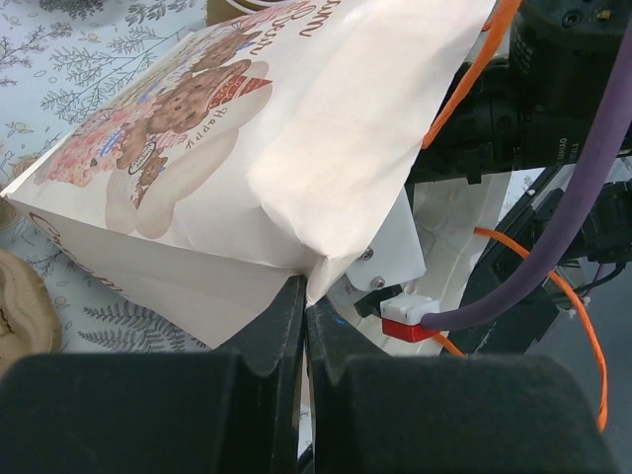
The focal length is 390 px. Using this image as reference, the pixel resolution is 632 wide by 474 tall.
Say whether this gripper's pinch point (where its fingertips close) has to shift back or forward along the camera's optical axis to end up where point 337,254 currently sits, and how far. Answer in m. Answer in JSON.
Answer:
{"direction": "back", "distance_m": 0.029}

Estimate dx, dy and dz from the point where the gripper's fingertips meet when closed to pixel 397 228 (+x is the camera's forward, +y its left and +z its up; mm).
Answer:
(4, -37, 23)

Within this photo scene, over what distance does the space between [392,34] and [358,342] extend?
12.8cm

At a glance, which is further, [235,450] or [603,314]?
[603,314]

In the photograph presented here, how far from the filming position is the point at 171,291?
193mm

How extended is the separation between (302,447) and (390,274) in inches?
3.46

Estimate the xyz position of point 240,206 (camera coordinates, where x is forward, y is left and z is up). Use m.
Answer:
(0.135, 0.024, 0.012)

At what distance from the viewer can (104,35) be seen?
384 millimetres

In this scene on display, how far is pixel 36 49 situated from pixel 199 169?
1.072 ft

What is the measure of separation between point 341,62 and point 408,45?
2.7 centimetres

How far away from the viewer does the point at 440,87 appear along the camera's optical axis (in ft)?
0.483

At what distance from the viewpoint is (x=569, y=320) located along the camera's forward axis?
1.732 feet

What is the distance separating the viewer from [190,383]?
32 millimetres

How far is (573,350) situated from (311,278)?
0.550 metres

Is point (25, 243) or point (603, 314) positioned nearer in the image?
point (25, 243)

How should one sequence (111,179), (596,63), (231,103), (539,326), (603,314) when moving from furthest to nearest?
(603,314)
(539,326)
(111,179)
(231,103)
(596,63)

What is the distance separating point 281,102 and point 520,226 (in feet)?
1.623

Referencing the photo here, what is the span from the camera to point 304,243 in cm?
12.1

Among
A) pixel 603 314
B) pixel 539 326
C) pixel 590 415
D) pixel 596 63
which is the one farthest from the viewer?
pixel 603 314

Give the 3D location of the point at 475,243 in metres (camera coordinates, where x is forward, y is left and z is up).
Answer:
(0.247, -0.107, -0.002)

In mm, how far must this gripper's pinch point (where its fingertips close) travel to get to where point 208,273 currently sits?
41

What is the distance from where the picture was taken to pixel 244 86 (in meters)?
0.174

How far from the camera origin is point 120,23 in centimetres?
39.3

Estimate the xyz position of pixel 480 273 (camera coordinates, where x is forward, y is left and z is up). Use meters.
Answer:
(0.489, -0.218, -0.041)

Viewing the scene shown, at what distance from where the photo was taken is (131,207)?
17.7 cm

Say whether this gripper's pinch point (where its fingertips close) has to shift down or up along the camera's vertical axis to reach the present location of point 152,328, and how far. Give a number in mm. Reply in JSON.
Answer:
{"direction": "down", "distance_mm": 58}

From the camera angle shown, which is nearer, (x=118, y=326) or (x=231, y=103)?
(x=231, y=103)
